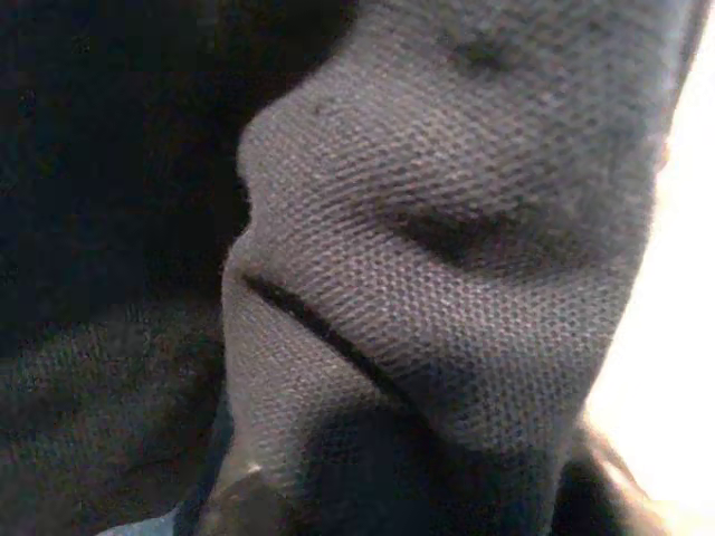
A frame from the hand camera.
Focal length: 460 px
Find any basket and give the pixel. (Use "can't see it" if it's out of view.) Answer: can't see it
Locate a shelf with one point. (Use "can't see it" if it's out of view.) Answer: can't see it
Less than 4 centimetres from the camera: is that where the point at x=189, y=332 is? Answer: nope
